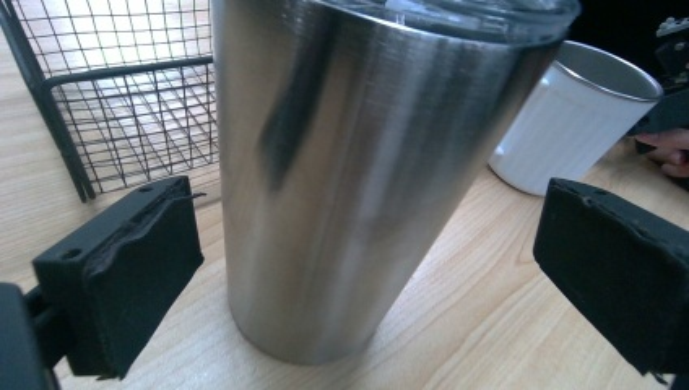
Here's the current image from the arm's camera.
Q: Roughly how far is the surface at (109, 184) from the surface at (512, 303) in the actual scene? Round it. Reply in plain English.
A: A string stretched from the surface at (109, 184) to the surface at (512, 303) would measure 26 cm.
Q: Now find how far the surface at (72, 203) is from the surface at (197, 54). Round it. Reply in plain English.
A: Going straight from the surface at (197, 54) to the surface at (72, 203) covers 20 cm.
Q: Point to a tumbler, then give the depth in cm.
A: (358, 177), 9 cm
